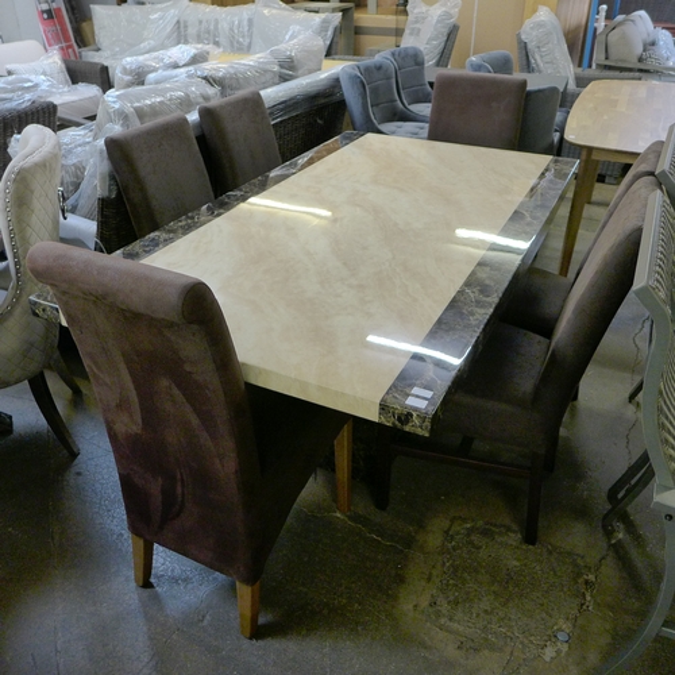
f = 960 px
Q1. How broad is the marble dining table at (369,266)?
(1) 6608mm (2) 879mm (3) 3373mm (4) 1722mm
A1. (2)

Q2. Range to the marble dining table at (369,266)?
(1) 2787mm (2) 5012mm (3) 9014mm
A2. (1)

